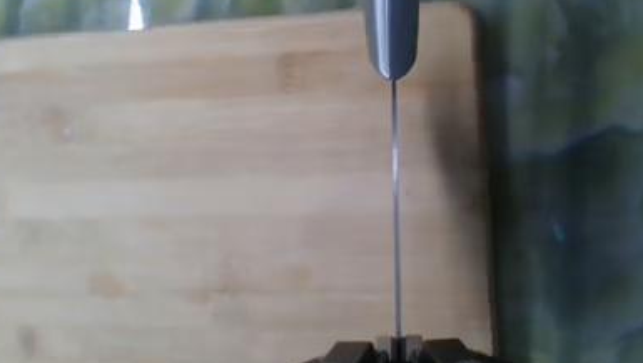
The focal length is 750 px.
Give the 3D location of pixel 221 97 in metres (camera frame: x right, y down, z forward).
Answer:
(-0.051, -0.043, 0.392)

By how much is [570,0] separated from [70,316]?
1.039 ft

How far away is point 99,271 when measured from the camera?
1.421 feet

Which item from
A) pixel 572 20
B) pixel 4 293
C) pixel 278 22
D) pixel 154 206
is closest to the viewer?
pixel 572 20

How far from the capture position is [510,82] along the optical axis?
0.355 m

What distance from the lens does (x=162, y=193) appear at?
412 millimetres

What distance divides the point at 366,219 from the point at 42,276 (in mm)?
193

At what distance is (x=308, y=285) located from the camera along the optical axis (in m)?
0.391

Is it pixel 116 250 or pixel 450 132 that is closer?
pixel 450 132

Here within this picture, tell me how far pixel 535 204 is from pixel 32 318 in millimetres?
288

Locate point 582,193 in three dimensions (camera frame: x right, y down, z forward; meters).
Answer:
(0.124, 0.006, 0.350)

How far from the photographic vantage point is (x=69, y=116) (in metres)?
0.425

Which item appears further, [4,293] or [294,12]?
[4,293]

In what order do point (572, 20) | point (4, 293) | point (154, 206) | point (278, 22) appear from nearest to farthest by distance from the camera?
point (572, 20), point (278, 22), point (154, 206), point (4, 293)

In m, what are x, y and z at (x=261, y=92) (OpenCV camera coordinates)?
(-0.030, -0.045, 0.383)

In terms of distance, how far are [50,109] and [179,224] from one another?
9.6cm

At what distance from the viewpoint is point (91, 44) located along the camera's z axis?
0.414 metres

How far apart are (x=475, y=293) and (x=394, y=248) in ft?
0.146

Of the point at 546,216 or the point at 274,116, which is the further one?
the point at 274,116

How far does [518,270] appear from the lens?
1.205 feet

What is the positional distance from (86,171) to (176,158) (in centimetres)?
5.5

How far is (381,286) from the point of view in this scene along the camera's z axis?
377 millimetres

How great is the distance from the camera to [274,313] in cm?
40.0
